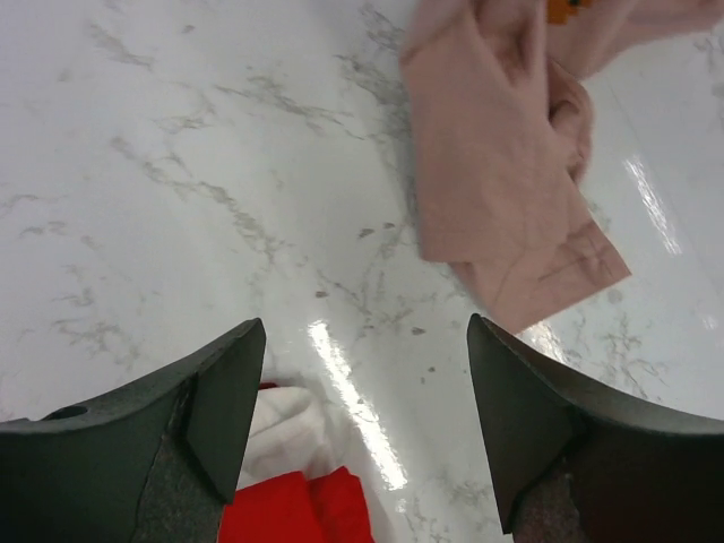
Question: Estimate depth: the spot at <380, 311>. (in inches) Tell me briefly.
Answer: From the viewpoint of this photo, the spot at <380, 311> is 14.4 in away.

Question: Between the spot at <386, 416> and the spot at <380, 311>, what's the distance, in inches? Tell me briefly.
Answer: The distance from the spot at <386, 416> to the spot at <380, 311> is 3.4 in.

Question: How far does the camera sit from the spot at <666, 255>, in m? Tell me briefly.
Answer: The spot at <666, 255> is at a depth of 0.366 m.

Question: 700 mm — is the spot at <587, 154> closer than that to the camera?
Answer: Yes

